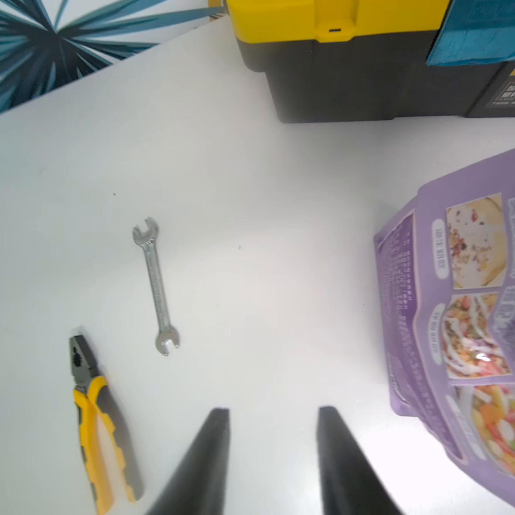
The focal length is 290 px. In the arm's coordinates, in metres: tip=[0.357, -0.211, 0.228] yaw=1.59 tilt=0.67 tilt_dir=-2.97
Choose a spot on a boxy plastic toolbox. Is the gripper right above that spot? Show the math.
Boxy plastic toolbox: at (351, 63)
Where the gripper would land: (297, 347)
Gap right in the image ≈ 0.052 m
Gap up in the image ≈ 0.219 m
Image right, in the arm's axes = (cos(yaw), sin(yaw)) = (cos(1.59), sin(1.59)) = (-0.019, 1.000)
Image up, in the arm's axes = (-sin(yaw), cos(yaw)) = (-1.000, -0.019)
Move = gap right × image right + gap up × image up = 0.052 × (-0.019, 1.000) + 0.219 × (-1.000, -0.019) = (-0.220, 0.048) m
Target = tip + move = (0.357, -0.211) + (-0.220, 0.048) = (0.137, -0.163) m
Length of the move = √((-0.220)² + 0.048²) = 0.225 m
Lined up (within 0.02 m)? 0.225 ≥ 0.02, so no
